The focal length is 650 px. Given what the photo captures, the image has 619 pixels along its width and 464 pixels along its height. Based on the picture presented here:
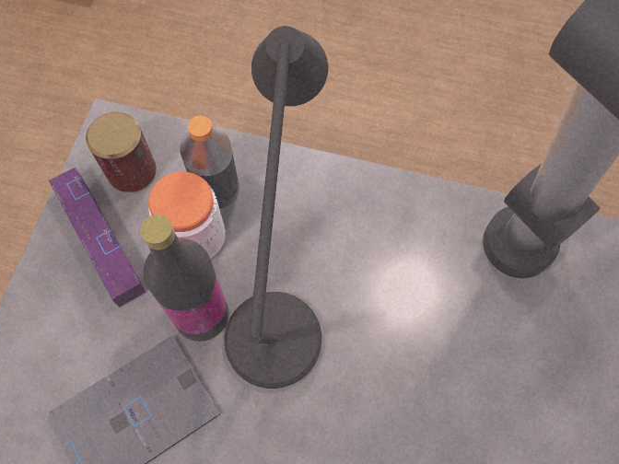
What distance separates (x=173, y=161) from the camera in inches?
39.14

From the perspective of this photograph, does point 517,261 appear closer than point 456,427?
No

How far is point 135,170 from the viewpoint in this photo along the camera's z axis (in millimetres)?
921

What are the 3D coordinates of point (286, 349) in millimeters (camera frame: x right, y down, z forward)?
(-31, 157, 864)

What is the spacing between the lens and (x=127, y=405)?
0.843m

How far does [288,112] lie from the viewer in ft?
5.904

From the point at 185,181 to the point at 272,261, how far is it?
177 millimetres

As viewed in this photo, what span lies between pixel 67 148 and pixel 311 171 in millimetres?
1008

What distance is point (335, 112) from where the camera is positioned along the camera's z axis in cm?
180.1

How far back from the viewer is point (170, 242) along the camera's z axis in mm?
633

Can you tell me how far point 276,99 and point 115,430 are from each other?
47.5 cm

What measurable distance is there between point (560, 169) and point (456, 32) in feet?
4.634

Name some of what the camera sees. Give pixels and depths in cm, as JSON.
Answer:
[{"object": "box", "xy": [97, 237], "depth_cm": 90.3}, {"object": "book", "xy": [135, 410], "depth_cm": 84.1}, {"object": "bottle", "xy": [211, 158], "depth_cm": 84.4}]

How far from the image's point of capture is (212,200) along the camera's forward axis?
32.76 inches

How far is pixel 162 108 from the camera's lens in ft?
5.909

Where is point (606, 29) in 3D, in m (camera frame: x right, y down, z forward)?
(0.193, -0.132, 0.416)

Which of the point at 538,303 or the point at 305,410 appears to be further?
the point at 538,303

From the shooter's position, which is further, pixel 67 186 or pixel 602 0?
pixel 67 186
